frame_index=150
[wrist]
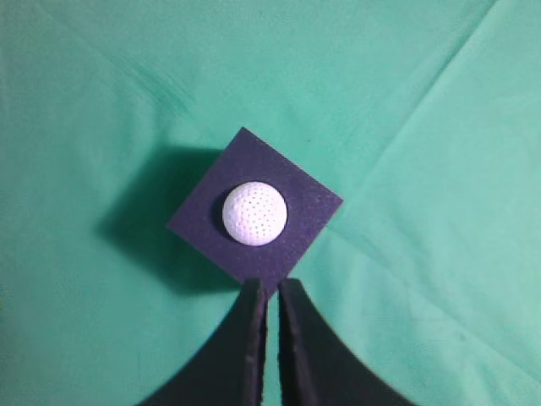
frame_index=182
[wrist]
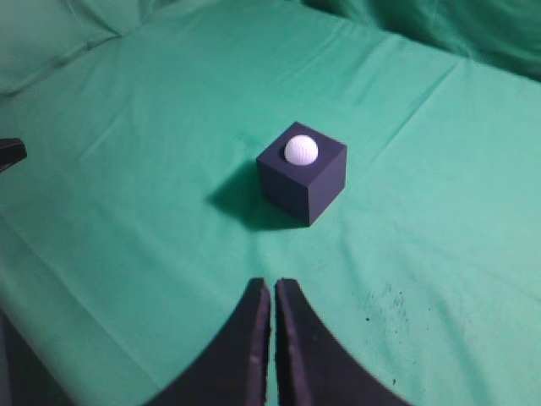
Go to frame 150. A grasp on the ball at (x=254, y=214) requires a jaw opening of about 39 mm.
